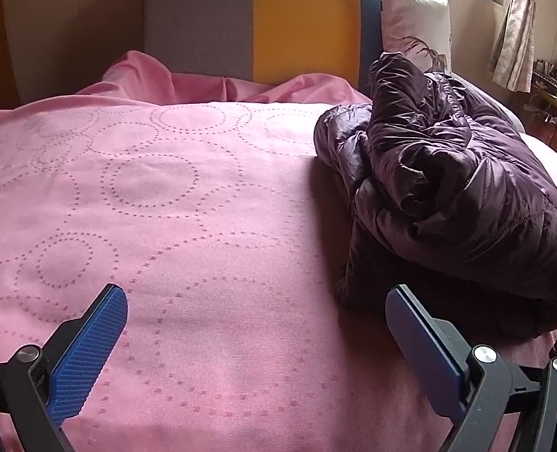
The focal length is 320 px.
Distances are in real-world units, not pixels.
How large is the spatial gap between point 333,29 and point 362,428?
3.654ft

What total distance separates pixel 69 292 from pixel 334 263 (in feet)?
0.704

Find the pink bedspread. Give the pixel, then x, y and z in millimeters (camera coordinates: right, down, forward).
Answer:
(102, 207), at (-176, -16, 281)

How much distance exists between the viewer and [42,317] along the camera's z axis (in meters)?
0.182

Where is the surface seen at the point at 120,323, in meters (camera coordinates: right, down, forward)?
(-0.059, 0.038, 0.104)

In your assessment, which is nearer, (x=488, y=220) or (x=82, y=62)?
(x=488, y=220)

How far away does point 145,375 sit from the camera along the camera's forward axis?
167mm

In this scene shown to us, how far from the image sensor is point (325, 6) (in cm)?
88.0

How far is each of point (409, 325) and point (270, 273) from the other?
15.4 centimetres

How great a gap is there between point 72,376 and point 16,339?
0.569ft

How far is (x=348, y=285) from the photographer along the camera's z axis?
0.211 m

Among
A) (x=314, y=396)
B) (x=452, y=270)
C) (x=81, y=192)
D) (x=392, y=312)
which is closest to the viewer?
(x=392, y=312)

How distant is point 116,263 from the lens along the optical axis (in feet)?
0.758

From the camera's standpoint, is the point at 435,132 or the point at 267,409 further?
the point at 435,132

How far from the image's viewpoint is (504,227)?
0.128 metres

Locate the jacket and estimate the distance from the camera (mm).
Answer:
(453, 186), 131 mm

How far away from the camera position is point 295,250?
0.262 meters

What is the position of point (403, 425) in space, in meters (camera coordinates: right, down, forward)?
(0.077, 0.122, 0.152)

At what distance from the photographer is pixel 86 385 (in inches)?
2.87
